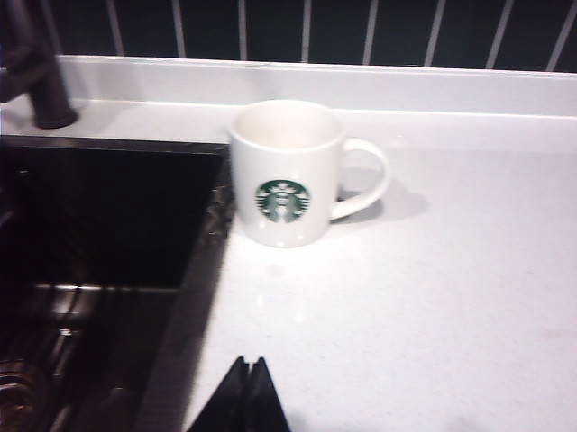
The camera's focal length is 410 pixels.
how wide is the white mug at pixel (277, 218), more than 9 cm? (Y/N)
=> Y
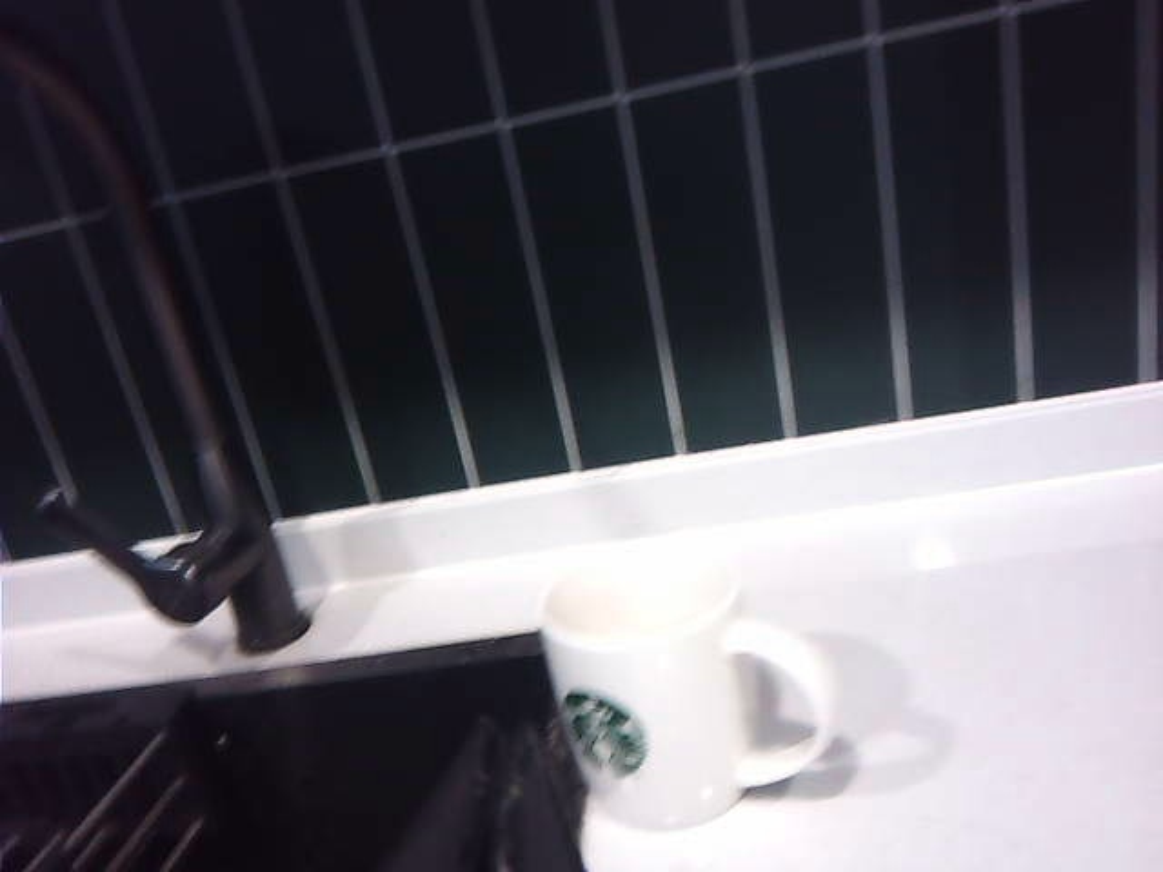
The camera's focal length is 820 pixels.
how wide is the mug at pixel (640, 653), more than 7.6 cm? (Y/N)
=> Y
